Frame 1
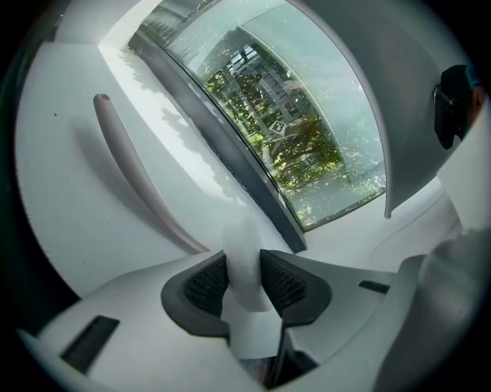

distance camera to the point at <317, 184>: 34.5 cm
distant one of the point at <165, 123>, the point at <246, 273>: The point at <165, 123>
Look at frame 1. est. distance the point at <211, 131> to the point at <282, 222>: 28.5 cm
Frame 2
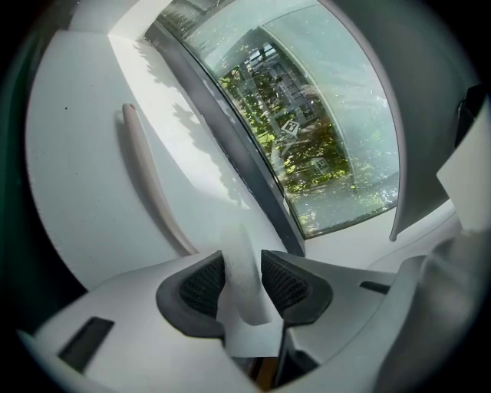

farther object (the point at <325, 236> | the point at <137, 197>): The point at <325, 236>
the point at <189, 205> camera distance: 13.8 cm
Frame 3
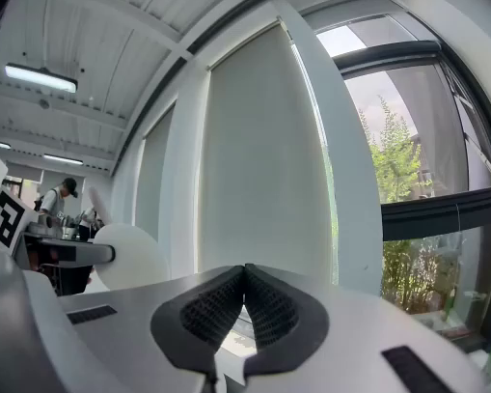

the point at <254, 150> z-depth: 74.1 cm
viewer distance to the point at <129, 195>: 212.2 cm
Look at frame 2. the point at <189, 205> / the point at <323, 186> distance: 37.2 cm
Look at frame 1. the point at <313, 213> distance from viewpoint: 38.5 cm
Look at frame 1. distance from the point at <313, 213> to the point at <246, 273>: 38.7 cm
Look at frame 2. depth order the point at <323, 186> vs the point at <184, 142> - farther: The point at <323, 186>
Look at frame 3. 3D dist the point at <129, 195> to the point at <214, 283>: 284.6 cm
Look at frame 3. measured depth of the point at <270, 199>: 65.3 cm
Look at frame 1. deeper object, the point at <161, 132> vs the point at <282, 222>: The point at <282, 222>
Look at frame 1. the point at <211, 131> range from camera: 22.6 cm
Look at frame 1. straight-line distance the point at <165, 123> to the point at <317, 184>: 42.8 cm
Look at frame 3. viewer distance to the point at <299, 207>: 56.9 cm
